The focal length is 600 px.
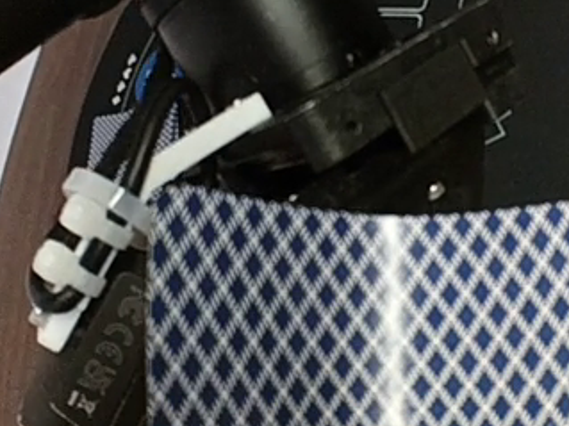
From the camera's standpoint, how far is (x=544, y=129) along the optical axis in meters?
0.252

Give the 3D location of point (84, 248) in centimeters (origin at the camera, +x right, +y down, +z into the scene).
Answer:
(-4.5, 0.9, 13.2)

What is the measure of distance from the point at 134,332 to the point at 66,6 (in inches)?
3.51

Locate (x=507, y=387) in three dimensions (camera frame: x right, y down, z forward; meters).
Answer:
(0.025, 0.021, 0.064)

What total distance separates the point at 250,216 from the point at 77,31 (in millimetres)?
489

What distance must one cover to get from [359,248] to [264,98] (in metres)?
0.083

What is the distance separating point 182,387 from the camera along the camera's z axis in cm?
6.5

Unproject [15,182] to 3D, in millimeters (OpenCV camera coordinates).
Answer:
(-232, -21, 485)

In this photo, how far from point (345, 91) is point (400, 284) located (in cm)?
6.4

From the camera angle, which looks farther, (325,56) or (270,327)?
(325,56)

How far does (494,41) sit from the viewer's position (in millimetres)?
134

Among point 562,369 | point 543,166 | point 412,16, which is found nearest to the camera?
point 562,369

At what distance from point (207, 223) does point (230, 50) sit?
0.275 ft

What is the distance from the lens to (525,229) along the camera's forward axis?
69 mm

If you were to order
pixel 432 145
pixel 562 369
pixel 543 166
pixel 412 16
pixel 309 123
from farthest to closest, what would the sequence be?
1. pixel 412 16
2. pixel 543 166
3. pixel 432 145
4. pixel 309 123
5. pixel 562 369

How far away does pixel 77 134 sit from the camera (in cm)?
44.5

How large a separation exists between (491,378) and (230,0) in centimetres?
10.8

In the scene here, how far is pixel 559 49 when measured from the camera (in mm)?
257

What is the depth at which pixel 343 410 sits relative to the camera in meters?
0.065

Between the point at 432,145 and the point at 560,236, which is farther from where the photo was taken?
the point at 432,145

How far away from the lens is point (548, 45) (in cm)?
26.0

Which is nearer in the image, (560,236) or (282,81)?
(560,236)

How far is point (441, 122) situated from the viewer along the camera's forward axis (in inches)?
5.27
